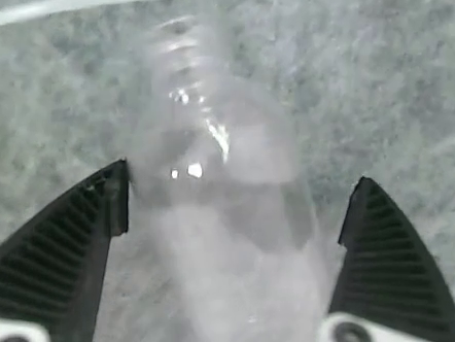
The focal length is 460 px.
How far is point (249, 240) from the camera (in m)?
0.147
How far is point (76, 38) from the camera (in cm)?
12.2
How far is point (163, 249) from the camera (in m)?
0.151
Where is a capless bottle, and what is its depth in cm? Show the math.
Pixel: (221, 166)
Edges: (141, 211), (299, 168)
Size in pixels = sqrt((299 - 141)^2 + (211 - 168)^2) = 164 px
True size ≈ 5.1 cm
Distance = focal length * true size / size in pixels = 460 * 5.1 / 164 = 14.3 cm
